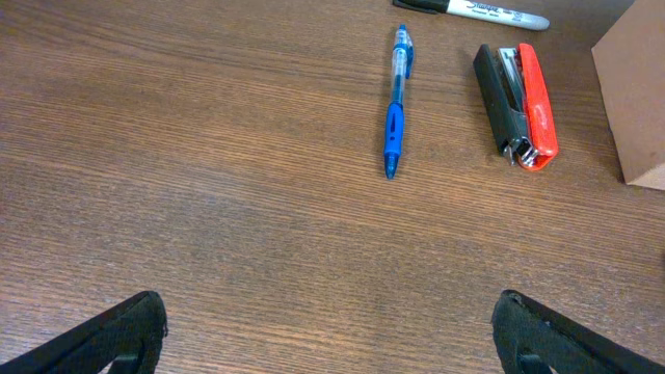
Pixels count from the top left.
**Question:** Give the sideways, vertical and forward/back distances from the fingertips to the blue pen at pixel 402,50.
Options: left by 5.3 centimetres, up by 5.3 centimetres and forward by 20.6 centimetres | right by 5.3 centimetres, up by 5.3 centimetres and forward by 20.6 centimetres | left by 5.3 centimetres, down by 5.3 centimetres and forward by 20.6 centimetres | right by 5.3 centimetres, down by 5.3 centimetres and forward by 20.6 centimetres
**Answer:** right by 5.3 centimetres, up by 5.3 centimetres and forward by 20.6 centimetres

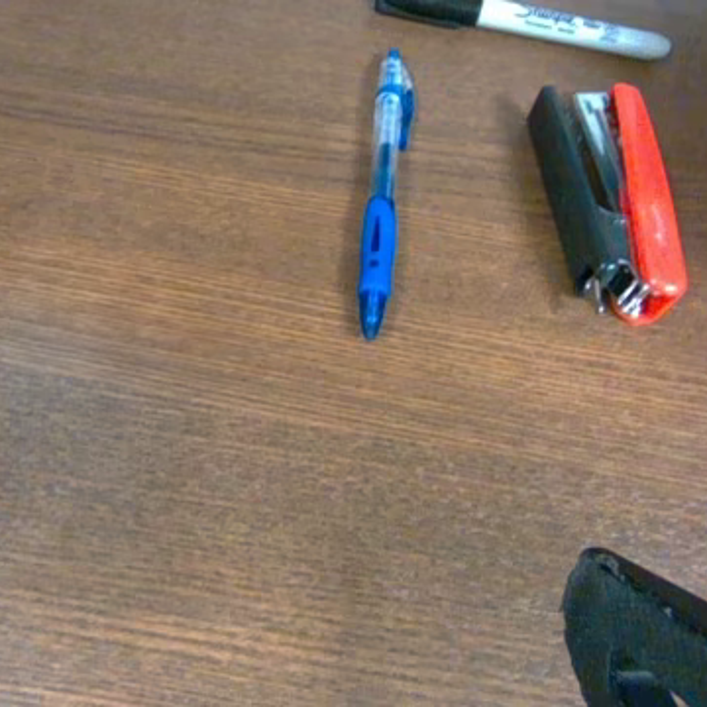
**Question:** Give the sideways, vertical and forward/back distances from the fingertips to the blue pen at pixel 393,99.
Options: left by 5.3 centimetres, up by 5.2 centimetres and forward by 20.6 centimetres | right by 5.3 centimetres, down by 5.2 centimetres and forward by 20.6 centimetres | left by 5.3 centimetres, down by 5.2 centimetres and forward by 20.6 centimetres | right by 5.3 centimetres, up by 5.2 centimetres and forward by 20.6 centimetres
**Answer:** right by 5.3 centimetres, up by 5.2 centimetres and forward by 20.6 centimetres

